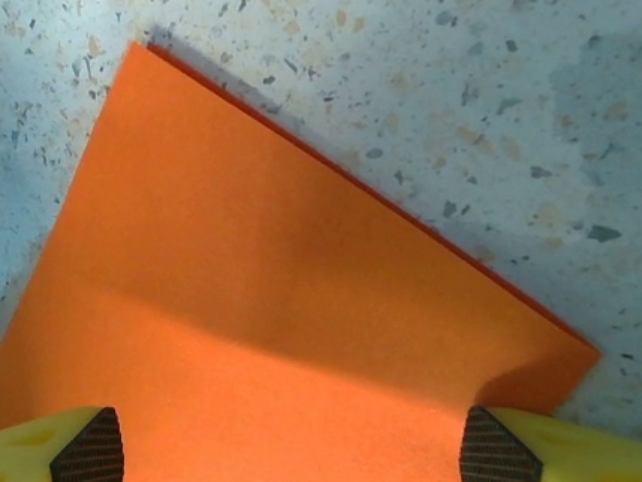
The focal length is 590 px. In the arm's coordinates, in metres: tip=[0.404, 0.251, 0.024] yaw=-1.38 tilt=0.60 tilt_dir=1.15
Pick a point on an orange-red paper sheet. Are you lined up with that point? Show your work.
Orange-red paper sheet: at (291, 348)
Spot straight below the gripper: (327, 405)
Error right in the image ≈ -0.006 m
Error up in the image ≈ 0.009 m
Image right, in the arm's axes = (cos(yaw), sin(yaw)) = (cos(-1.38), sin(-1.38)) = (0.190, -0.982)
Image up, in the arm's axes = (-sin(yaw), cos(yaw)) = (0.982, 0.190)
Move = error right · image right + error up · image up = -0.006 · (0.190, -0.982) + 0.009 · (0.982, 0.190) = (0.008, 0.008) m
Goal = tip + move = (0.404, 0.251) + (0.008, 0.008) = (0.412, 0.259) m
Length of the move = √(0.008² + 0.008²) = 0.011 m
Lined up (within 0.02 m)? 0.011 < 0.02, so yes
